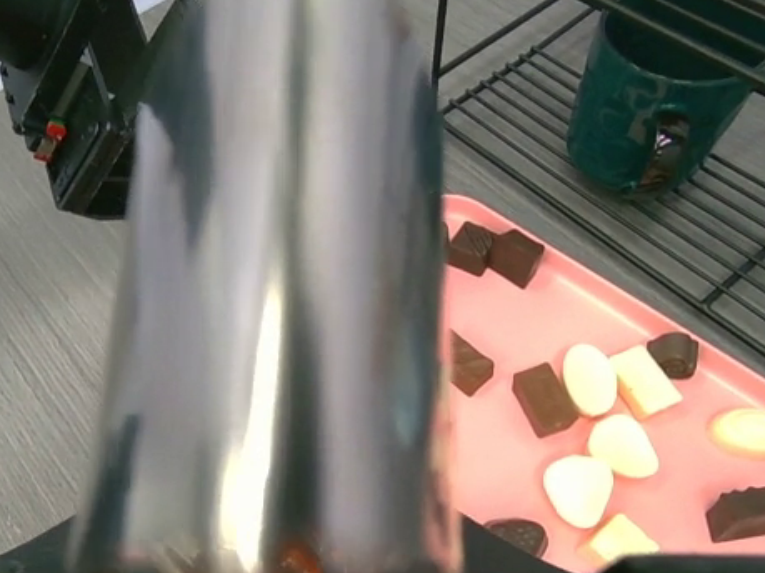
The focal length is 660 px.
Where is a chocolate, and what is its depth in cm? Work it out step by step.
Pixel: (744, 513)
Edge pixels: (745, 490), (753, 536)
Size in the image = √((753 - 745)² + (536 - 490)²) = 47 px
Physical size ≈ 2.2 cm
Depth = focal length · physical size / size in the image = 660 · 2.2 / 47 = 30.9 cm
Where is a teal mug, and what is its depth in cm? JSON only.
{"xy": [654, 107], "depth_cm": 33.8}
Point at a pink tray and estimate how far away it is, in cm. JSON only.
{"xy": [525, 330], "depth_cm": 37.5}
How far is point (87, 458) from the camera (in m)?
0.374
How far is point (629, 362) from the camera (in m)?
0.344
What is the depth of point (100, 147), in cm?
26.2
